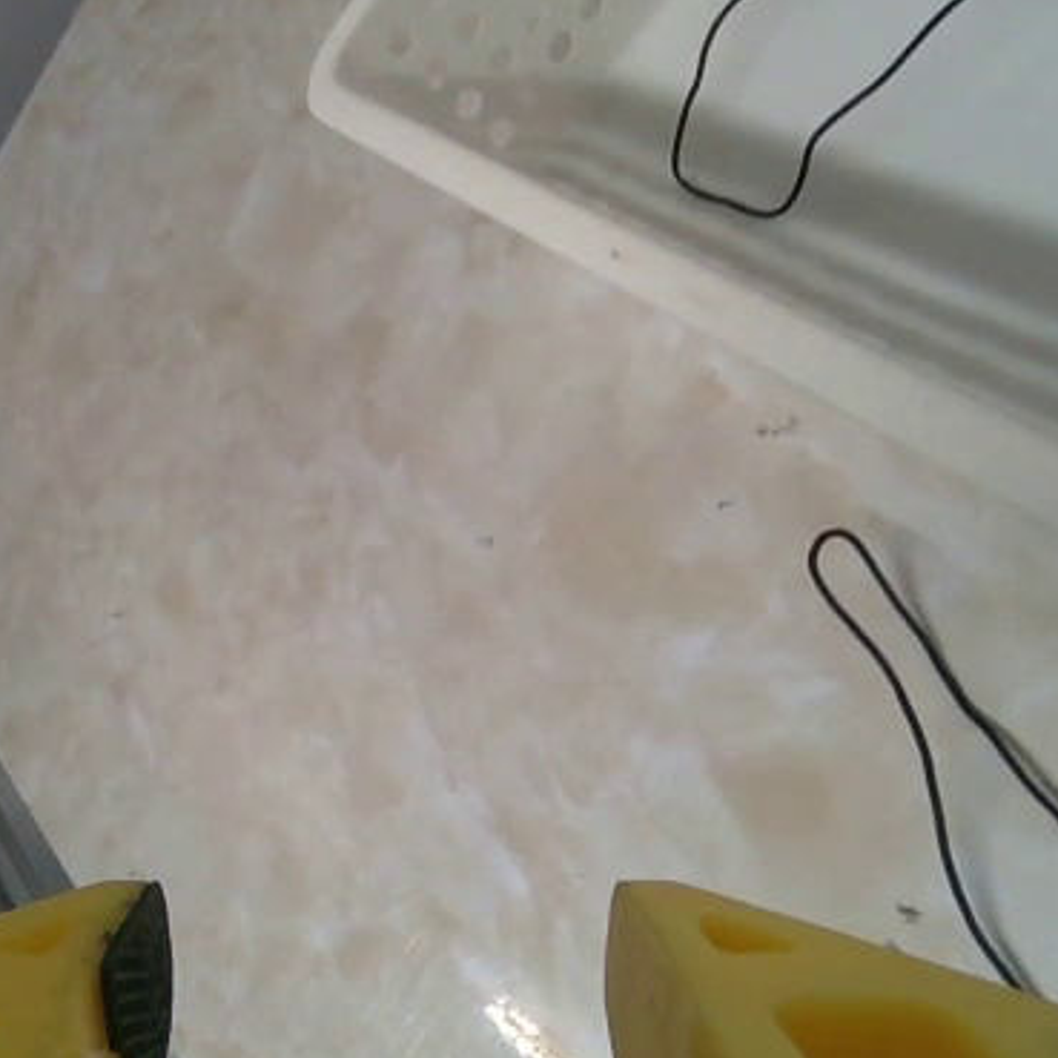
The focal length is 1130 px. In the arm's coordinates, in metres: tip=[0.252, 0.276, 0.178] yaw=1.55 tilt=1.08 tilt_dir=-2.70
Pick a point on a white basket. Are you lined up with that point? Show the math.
White basket: pixel (987, 282)
Going straight down, the gripper lands at: (954, 1004)
Error right in the picture ~ 0.040 m
Error up in the picture ~ 0.143 m
Picture right, in the arm's axes = (cos(yaw), sin(yaw)) = (cos(1.55), sin(1.55)) = (0.021, 1.000)
Picture up, in the arm's axes = (-sin(yaw), cos(yaw)) = (-1.000, 0.021)
Move = error right * picture right + error up * picture up = 0.040 * (0.021, 1.000) + 0.143 * (-1.000, 0.021) = (-0.142, 0.043) m
New position = tip + move = (0.252, 0.276) + (-0.142, 0.043) = (0.110, 0.319) m
Length of the move = sqrt((-0.142)**2 + 0.043**2) = 0.148 m
Lined up (within 0.02 m)? 0.148 >= 0.02, so no
